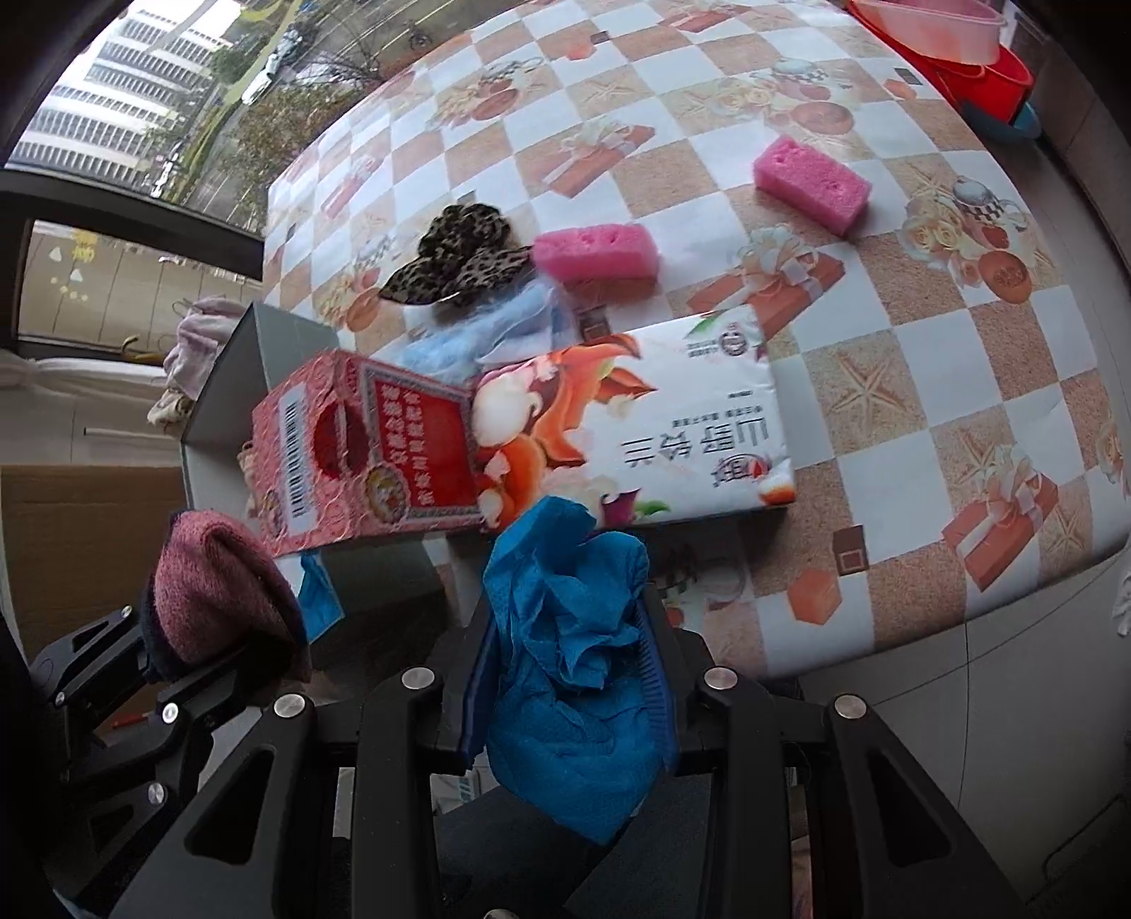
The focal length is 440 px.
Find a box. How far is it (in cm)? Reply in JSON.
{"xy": [657, 423], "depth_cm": 18.6}
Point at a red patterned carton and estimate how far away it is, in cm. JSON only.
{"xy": [362, 448], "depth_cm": 15.6}
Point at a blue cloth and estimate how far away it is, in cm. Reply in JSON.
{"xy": [571, 744], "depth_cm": 9.4}
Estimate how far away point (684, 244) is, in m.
0.245
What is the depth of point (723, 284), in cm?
23.7
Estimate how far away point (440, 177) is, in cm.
32.5
